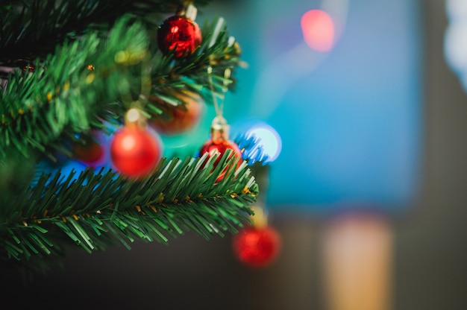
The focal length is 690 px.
Question: Find the true width of the gold ornament cap at (219, 130). Use inches.
Answer: 0.4 inches.

Question: Find the true width of the red ornament ball at (135, 151). Use inches.
Answer: 1.1 inches.

Question: Length of the straight line joining the red ornament ball at (135, 151) and the gold ornament cap at (219, 130)? Use inches.
Answer: 3.2 inches.

Question: Measure the gold ornament cap at (219, 130) for me, longest side. Use inches.
Answer: 0.6 inches.

Question: Which is at less depth: the red ornament ball at (135, 151) or the gold ornament cap at (219, 130)?
Answer: The red ornament ball.

